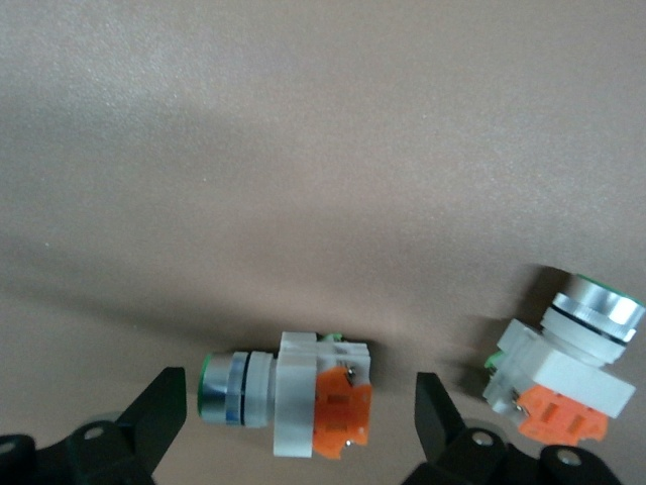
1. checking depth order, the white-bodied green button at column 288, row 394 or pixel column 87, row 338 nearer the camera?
The white-bodied green button at column 288, row 394
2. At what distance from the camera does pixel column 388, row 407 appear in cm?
16.9 cm
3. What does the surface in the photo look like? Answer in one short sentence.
It is a plain, smooth, brownish-grey surface with a slight sheen.
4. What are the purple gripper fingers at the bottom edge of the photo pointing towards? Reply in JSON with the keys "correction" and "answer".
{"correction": "The gripper fingers are black, not purple.", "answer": "They point up into the view, towards the surface where the parts lie."}
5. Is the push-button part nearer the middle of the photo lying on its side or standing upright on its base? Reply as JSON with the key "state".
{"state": "lying on its side"}
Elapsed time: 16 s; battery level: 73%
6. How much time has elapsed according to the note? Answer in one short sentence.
The elapsed time is 16 s.
